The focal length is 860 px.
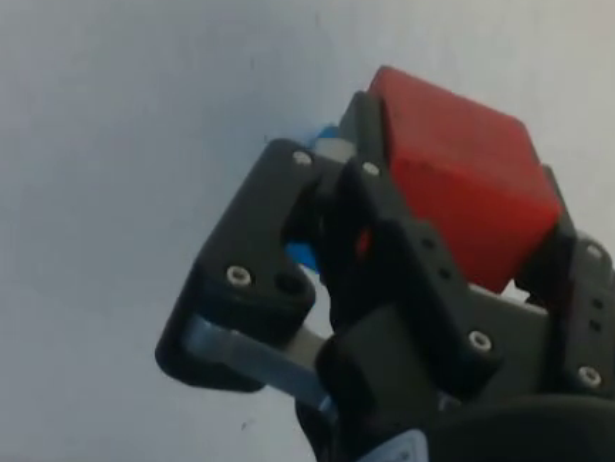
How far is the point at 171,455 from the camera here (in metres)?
0.63

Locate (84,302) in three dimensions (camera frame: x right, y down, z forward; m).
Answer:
(-0.133, 0.043, 0.520)

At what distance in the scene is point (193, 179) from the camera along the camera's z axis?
18.06 inches

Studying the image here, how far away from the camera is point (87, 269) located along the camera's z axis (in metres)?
0.50

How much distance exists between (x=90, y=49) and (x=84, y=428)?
30.2 centimetres

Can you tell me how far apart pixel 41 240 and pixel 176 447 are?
0.21m

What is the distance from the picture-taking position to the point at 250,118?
433 mm

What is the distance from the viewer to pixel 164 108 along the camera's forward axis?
0.43m

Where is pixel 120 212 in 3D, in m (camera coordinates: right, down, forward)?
(-0.101, -0.010, 0.473)

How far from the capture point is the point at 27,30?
0.40 meters

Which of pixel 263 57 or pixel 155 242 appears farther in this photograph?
pixel 155 242

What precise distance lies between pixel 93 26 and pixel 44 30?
22 millimetres

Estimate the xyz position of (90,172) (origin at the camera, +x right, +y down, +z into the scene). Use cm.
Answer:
(-11.2, -3.0, 45.5)

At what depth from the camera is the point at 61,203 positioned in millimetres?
469

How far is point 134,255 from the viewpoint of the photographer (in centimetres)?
49.4

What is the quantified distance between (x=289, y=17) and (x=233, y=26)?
0.083 ft

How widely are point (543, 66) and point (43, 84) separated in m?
0.24

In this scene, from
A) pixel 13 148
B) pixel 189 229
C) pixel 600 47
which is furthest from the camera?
pixel 189 229

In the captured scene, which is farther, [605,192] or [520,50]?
[605,192]

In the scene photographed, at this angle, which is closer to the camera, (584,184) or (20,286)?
(584,184)

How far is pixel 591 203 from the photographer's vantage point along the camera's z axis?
18.56 inches

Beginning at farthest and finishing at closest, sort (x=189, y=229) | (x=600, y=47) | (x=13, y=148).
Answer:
(x=189, y=229) > (x=13, y=148) > (x=600, y=47)

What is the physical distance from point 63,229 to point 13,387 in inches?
5.95
